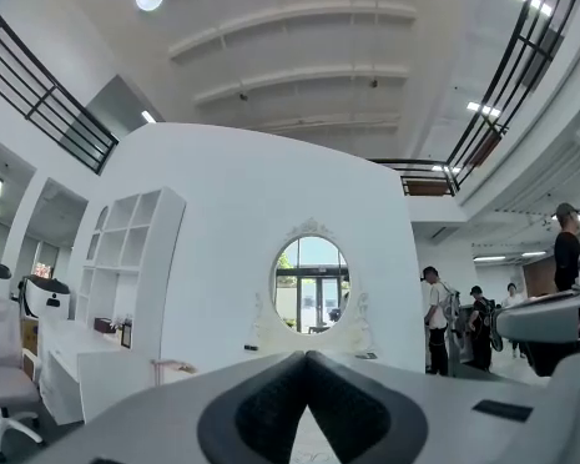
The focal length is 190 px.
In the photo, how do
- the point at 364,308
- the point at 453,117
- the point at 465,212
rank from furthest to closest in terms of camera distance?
the point at 453,117 → the point at 465,212 → the point at 364,308

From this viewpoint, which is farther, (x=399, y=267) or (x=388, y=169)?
(x=388, y=169)

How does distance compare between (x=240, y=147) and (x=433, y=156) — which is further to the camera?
(x=433, y=156)

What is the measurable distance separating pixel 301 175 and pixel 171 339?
1465 mm

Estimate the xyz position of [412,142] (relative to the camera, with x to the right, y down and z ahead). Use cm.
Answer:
(328.2, -254.5, 438.8)

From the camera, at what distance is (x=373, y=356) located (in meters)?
0.748

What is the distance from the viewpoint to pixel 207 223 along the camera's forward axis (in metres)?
1.346

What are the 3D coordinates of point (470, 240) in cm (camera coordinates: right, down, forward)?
(416.0, 6.9, 326.2)

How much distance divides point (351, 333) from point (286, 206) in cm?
86.1

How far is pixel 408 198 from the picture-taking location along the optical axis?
2822 millimetres

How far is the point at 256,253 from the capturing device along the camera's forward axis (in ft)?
3.774

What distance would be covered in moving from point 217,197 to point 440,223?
10.886 ft

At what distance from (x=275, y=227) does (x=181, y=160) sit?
4.508 feet

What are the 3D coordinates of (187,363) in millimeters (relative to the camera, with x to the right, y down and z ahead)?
(-675, 820, 957)

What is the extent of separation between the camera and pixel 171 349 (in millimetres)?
1017

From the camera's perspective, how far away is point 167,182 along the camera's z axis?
1676 mm

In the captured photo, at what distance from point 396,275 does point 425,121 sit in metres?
4.912

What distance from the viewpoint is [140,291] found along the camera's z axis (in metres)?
0.982

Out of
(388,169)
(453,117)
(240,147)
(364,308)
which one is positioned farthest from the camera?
(453,117)

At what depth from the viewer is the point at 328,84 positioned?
13.197ft

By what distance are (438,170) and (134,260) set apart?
4706 mm

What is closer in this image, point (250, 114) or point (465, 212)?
point (465, 212)

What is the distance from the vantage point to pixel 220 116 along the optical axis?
4935 millimetres
